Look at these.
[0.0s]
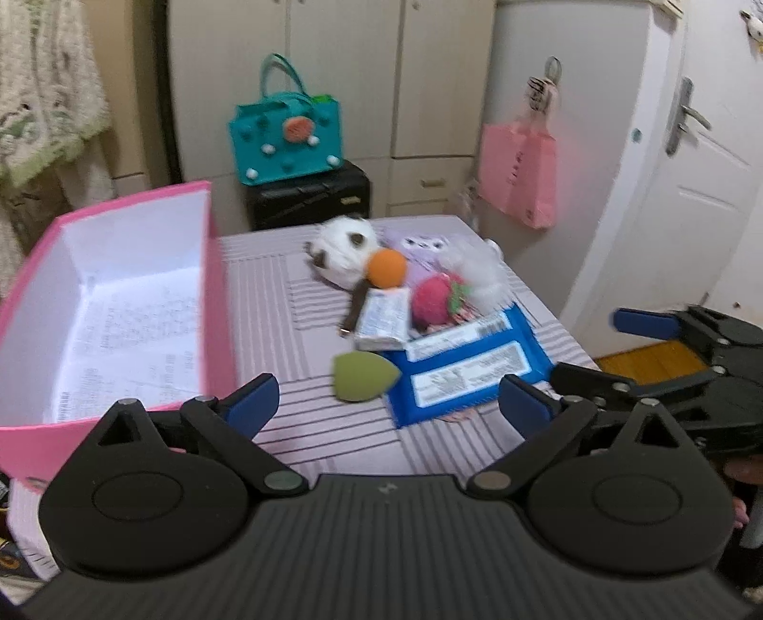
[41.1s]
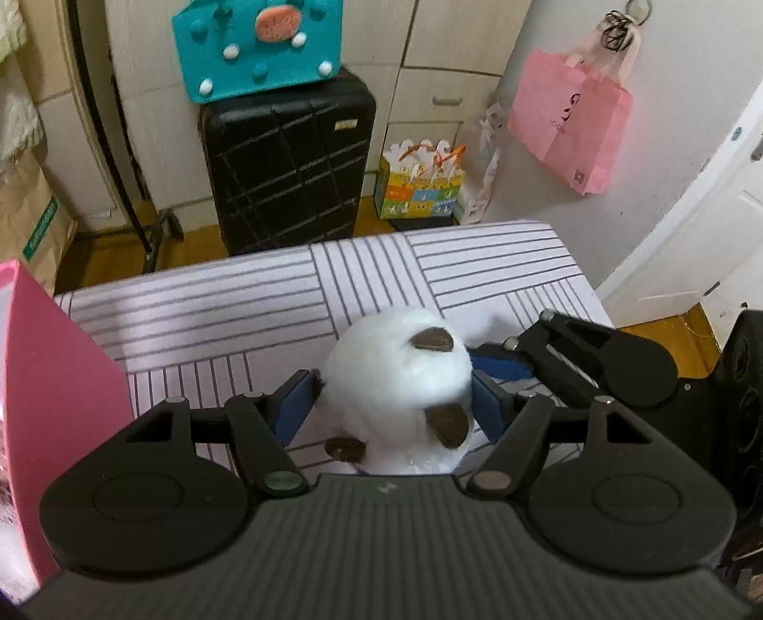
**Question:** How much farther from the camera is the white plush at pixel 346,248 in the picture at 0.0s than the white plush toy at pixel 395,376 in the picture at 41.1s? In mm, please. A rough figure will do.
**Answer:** 219mm

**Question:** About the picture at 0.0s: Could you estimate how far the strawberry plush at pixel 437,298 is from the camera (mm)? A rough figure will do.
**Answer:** about 318mm

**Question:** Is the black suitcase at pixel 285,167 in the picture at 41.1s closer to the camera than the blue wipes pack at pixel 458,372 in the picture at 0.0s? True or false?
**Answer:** false

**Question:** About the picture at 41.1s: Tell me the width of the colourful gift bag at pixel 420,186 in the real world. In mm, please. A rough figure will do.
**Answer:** about 271mm

